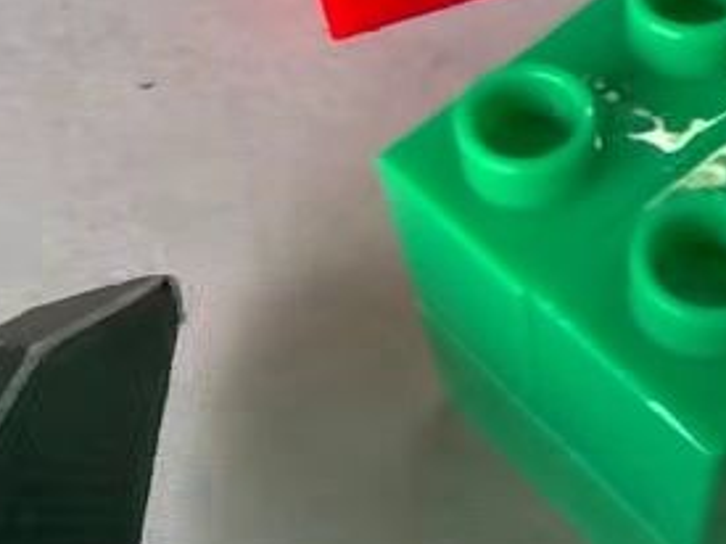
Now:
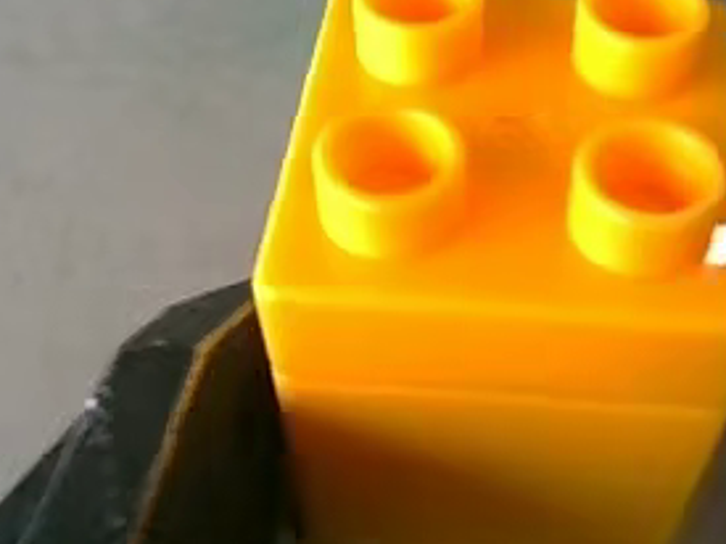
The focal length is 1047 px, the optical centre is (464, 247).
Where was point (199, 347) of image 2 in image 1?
on the gripper
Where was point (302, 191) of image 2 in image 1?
moved
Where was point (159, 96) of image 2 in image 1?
out of view
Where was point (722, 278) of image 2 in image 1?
moved
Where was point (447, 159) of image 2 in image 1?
moved
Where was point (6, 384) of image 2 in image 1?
out of view
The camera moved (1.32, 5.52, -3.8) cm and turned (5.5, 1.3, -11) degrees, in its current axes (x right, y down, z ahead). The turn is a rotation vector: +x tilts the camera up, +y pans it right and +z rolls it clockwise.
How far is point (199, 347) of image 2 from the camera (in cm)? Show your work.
Same point in image 1: it moves with the camera, so can't triangulate
Depth by eye ≈ 7.7 cm
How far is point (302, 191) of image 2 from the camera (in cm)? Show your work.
Same point in image 1: it moved, so can't triangulate
Depth by eye ≈ 7.4 cm
